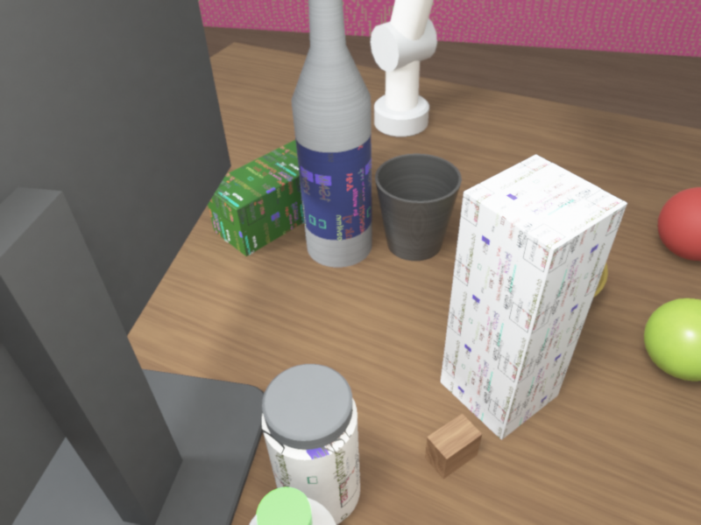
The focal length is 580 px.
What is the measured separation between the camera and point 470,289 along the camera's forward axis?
43.4 centimetres

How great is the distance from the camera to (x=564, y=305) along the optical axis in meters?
0.410

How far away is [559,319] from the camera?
1.375ft

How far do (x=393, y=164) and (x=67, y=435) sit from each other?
426 mm

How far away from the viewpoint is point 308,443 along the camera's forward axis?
0.360 metres

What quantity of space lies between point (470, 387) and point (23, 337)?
343mm

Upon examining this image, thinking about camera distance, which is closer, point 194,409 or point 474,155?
point 194,409

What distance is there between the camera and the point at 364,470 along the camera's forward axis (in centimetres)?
47.7

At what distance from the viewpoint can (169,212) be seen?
465mm

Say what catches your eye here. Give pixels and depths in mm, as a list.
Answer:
- block (452, 445): 456 mm
- cup (416, 220): 608 mm
- box (523, 287): 384 mm
- jar (314, 436): 358 mm

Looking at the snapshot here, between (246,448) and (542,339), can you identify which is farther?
(246,448)

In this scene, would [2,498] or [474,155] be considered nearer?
[2,498]

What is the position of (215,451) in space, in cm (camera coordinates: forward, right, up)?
(48.3, -11.2, -15.7)

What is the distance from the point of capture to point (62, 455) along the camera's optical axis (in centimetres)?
48.5

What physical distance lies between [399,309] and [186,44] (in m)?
0.321

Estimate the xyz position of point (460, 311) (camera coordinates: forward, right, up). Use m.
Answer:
(0.459, 0.086, -0.038)

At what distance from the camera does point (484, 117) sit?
0.893m

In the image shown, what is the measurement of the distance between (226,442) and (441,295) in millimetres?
266
